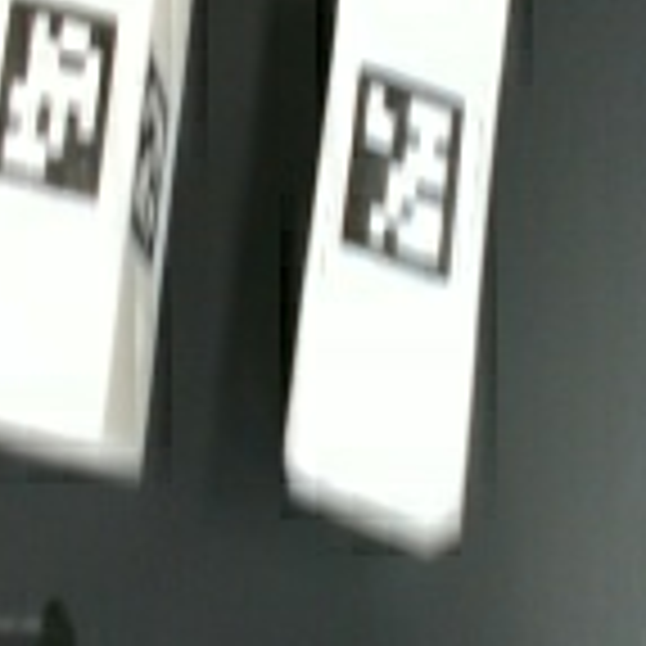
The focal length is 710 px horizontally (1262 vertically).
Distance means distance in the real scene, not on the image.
dist the spot at (571, 557) to the spot at (264, 155)? Don't use digits.
Nine centimetres

Along the viewing direction, how far away is the spot at (47, 544)? Don't use digits.
Sixteen centimetres

From the camera, how far is the spot at (499, 539)? Don't use digits.
Sixteen centimetres

dist the spot at (47, 544) to the spot at (521, 255)? Don't use digits.
Eleven centimetres

how far away is the spot at (264, 155) from the camera in this shot
Don't use digits.
Seventeen centimetres

